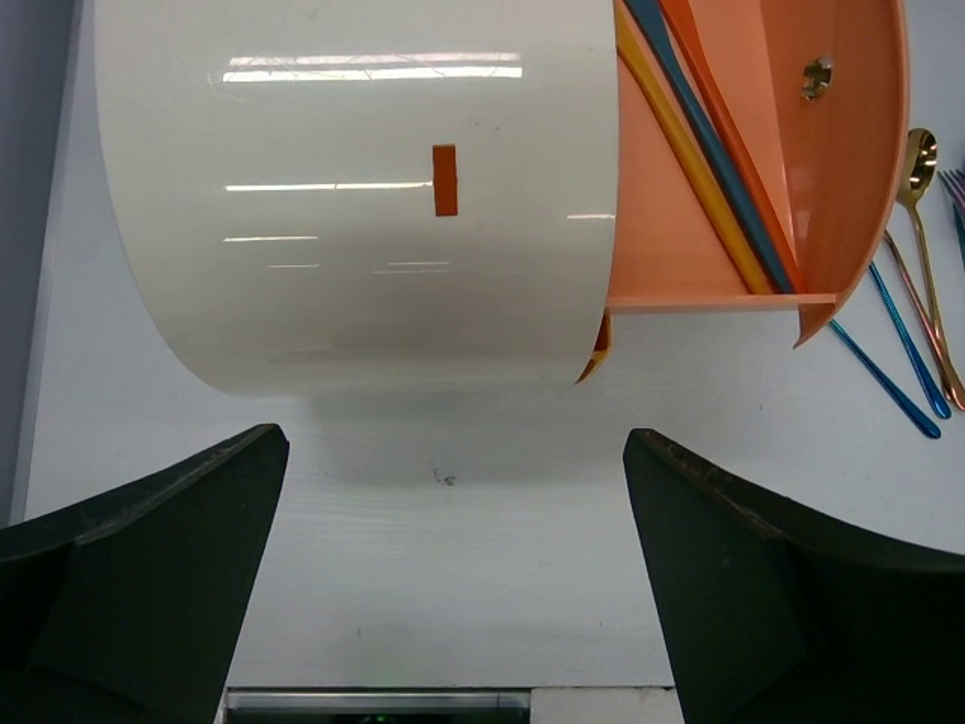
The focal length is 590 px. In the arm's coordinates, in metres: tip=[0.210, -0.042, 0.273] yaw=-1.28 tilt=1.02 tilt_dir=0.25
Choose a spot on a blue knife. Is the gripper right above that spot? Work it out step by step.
Blue knife: pixel (724, 165)
Where the gripper would land: (442, 449)
Gap right in the image ≈ 0.119 m
Gap up in the image ≈ 0.121 m
Image right, in the arm's axes = (cos(yaw), sin(yaw)) = (cos(-1.28), sin(-1.28)) = (0.287, -0.958)
Image up, in the arm's axes = (-sin(yaw), cos(yaw)) = (0.958, 0.287)
Move = gap right · image right + gap up · image up = 0.119 · (0.287, -0.958) + 0.121 · (0.958, 0.287) = (0.150, -0.079) m
Goal = tip + move = (0.210, -0.042) + (0.150, -0.079) = (0.360, -0.121) m
Distance to move = √(0.150² + (-0.079)²) = 0.170 m
Lined up (within 0.02 m)? 0.170 ≥ 0.02, so no
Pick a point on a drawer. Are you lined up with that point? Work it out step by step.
Drawer: pixel (845, 183)
Where the gripper would land: (442, 449)
Gap right in the image ≈ 0.153 m
Gap up in the image ≈ 0.101 m
Image right, in the arm's axes = (cos(yaw), sin(yaw)) = (cos(-1.28), sin(-1.28)) = (0.287, -0.958)
Image up, in the arm's axes = (-sin(yaw), cos(yaw)) = (0.958, 0.287)
Move = gap right · image right + gap up · image up = 0.153 · (0.287, -0.958) + 0.101 · (0.958, 0.287) = (0.141, -0.118) m
Goal = tip + move = (0.210, -0.042) + (0.141, -0.118) = (0.351, -0.160) m
Distance to move = √(0.141² + (-0.118)²) = 0.184 m
Lined up (within 0.02 m)? 0.184 ≥ 0.02, so no
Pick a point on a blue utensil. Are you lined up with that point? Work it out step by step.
Blue utensil: pixel (890, 386)
Where the gripper would land: (442, 449)
Gap right in the image ≈ 0.331 m
Gap up in the image ≈ 0.047 m
Image right, in the arm's axes = (cos(yaw), sin(yaw)) = (cos(-1.28), sin(-1.28)) = (0.287, -0.958)
Image up, in the arm's axes = (-sin(yaw), cos(yaw)) = (0.958, 0.287)
Move = gap right · image right + gap up · image up = 0.331 · (0.287, -0.958) + 0.047 · (0.958, 0.287) = (0.140, -0.304) m
Goal = tip + move = (0.210, -0.042) + (0.140, -0.304) = (0.350, -0.346) m
Distance to move = √(0.140² + (-0.304)²) = 0.335 m
Lined up (within 0.02 m)? 0.335 ≥ 0.02, so no
